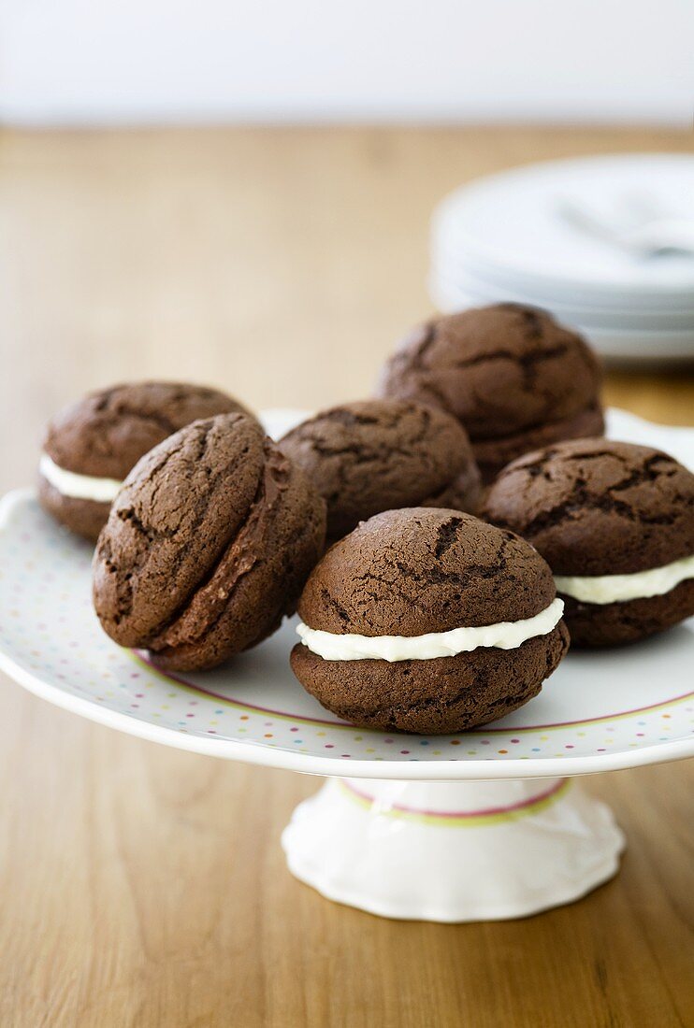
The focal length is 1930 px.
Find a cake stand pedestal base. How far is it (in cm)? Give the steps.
Position in the image: (452, 846)
Edges: (281, 843), (621, 846)
Apparent size = sqrt((621 - 281)**2 + (846 - 843)**2) = 340 px
Physical size ~ 9.8 cm
Distance = focal length * physical size / apparent size = 1930 * 9.8 / 340 = 55.6 cm
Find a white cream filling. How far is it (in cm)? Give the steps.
Position in the image: (430, 640)
Edges: (310, 650), (556, 626)
Apparent size = sqrt((556 - 310)**2 + (650 - 626)**2) = 247 px
Physical size ~ 6.2 cm
Distance = focal length * physical size / apparent size = 1930 * 6.2 / 247 = 48.4 cm
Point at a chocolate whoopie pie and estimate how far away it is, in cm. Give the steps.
Position in the image: (428, 624)
Edges: (301, 636), (560, 609)
Apparent size = sqrt((560 - 301)**2 + (636 - 609)**2) = 260 px
Physical size ~ 6.6 cm
Distance = focal length * physical size / apparent size = 1930 * 6.6 / 260 = 49.0 cm
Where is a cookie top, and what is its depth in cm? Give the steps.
Position in the image: (424, 577)
Edges: (307, 585), (547, 568)
Apparent size = sqrt((547 - 307)**2 + (585 - 568)**2) = 241 px
Physical size ~ 6.2 cm
Distance = focal length * physical size / apparent size = 1930 * 6.2 / 241 = 49.7 cm
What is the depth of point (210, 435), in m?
0.524
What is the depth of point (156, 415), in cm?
58.9
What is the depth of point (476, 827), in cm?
55.9
